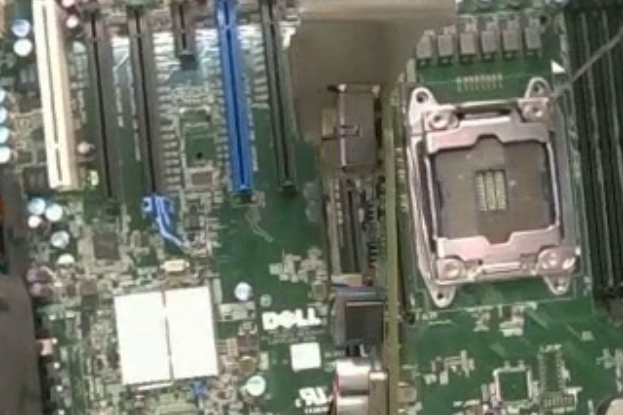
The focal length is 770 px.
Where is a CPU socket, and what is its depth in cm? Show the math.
Location: (485, 162)
Opposite edges: (482, 103), (499, 279)
Size in the image = √((499 − 482)² + (279 − 103)²) = 177 px
Physical size ≈ 8.3 cm
Depth = focal length × physical size ÷ size in the image = 770 × 8.3 ÷ 177 = 36.1 cm
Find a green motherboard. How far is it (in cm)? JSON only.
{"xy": [516, 367], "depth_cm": 36.3}
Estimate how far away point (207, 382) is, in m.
0.36
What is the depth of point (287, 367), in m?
0.36
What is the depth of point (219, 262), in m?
0.36
